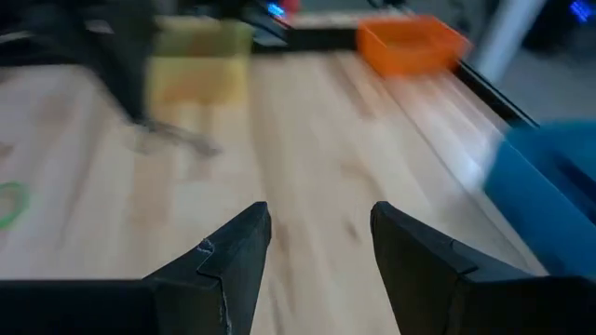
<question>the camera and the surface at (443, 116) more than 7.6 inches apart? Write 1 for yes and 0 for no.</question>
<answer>1</answer>
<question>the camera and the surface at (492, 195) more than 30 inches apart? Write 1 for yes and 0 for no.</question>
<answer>0</answer>
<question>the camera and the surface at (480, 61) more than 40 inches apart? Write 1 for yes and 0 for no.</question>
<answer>1</answer>
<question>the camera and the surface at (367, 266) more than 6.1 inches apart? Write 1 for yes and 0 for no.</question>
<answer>1</answer>
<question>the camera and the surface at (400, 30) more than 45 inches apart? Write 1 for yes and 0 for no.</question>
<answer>0</answer>
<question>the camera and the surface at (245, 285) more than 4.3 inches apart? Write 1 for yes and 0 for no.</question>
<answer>0</answer>
